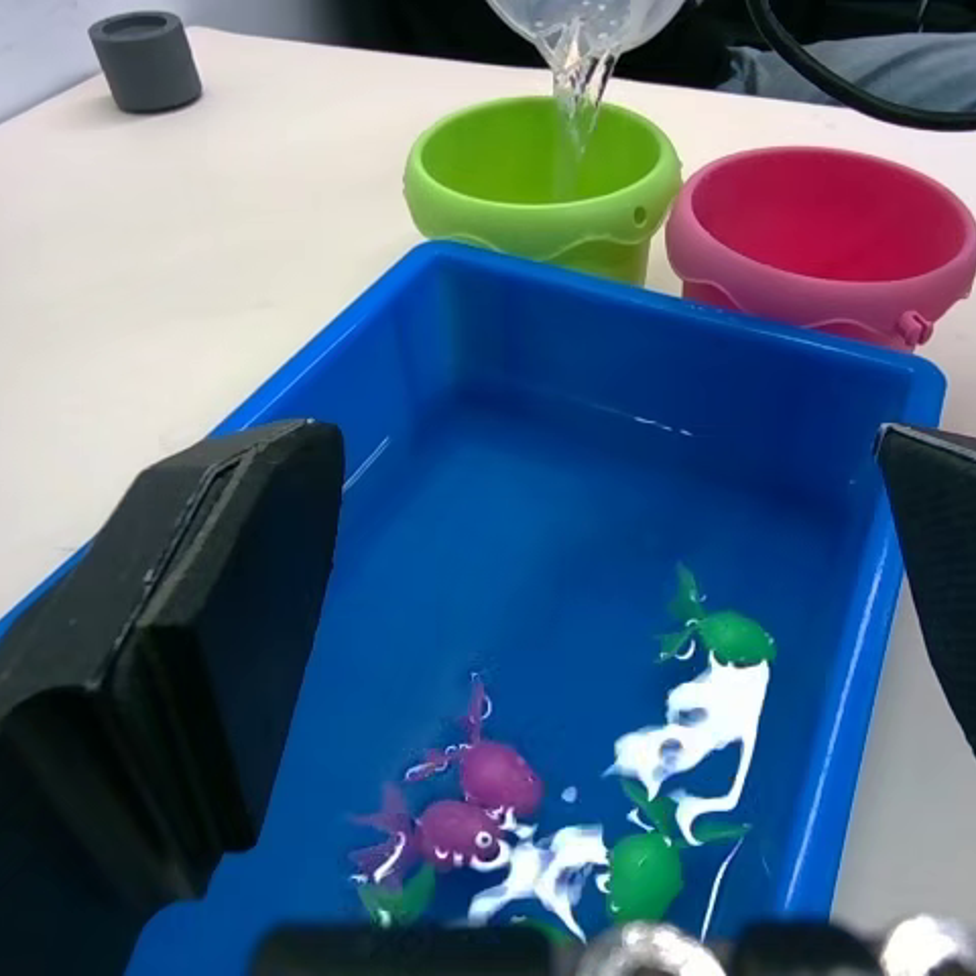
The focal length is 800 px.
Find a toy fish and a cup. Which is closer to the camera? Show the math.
Toy fish: at (735, 639), depth ≈ 25.6 cm
Cup: at (838, 242), depth ≈ 35.0 cm
Comparison: 25.6 < 35.0
Answer: toy fish
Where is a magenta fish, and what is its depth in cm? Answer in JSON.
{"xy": [499, 781], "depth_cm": 22.4}
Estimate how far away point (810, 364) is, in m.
0.282
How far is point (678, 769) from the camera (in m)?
0.230
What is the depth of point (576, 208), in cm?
31.4
